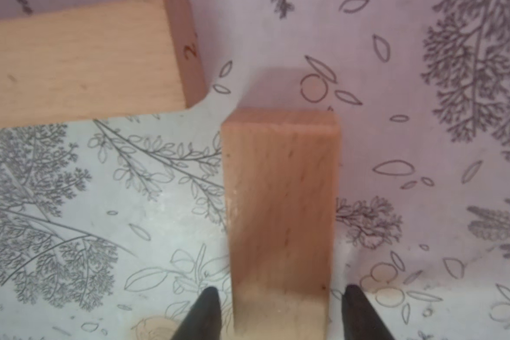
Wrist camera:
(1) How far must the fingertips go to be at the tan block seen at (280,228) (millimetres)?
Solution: Around 33 millimetres
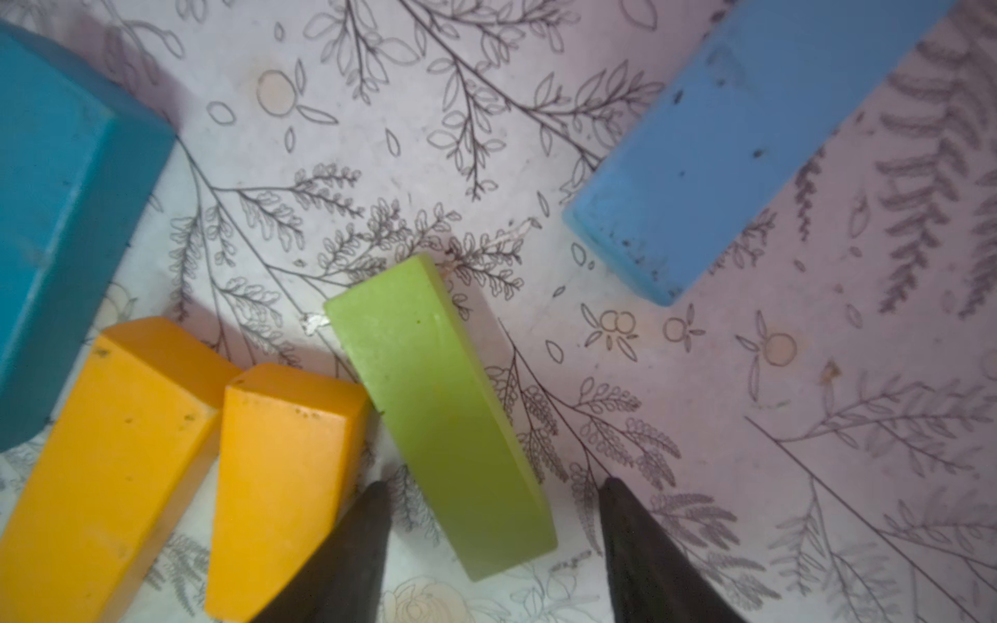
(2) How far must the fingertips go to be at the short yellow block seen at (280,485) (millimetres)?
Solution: Around 53 millimetres
